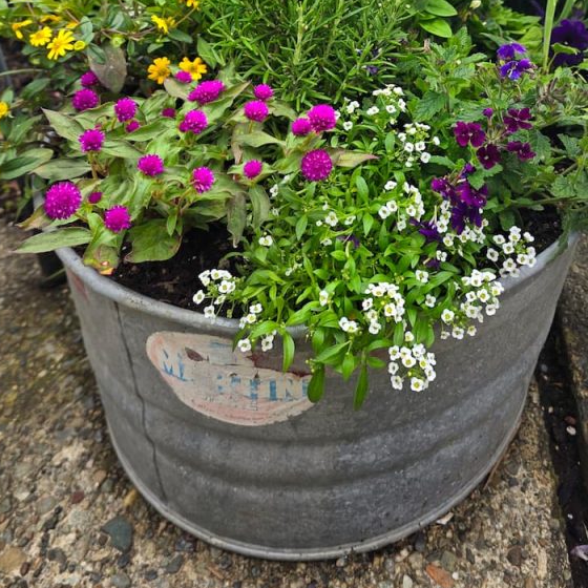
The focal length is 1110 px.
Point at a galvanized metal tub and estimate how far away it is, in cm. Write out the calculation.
Pixel: (294, 445)
Edges: (109, 420), (517, 424)
Span in the image = √((517 - 109)² + (424 - 420)²) = 408 px
True span ≈ 41.7 cm
Distance from the camera = focal length · true span / span in the image = 1110 · 41.7 / 408 = 113.4 cm
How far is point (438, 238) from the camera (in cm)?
105.8
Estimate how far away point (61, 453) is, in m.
1.32
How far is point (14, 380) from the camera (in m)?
1.42
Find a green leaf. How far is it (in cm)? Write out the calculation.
Pixel: (56, 239)
Edges: (17, 249), (90, 233)
Span in the image = √((90 - 17)² + (249 - 233)²) = 75 px
True span ≈ 7.2 cm
Distance from the camera = focal length · true span / span in the image = 1110 · 7.2 / 75 = 106.6 cm
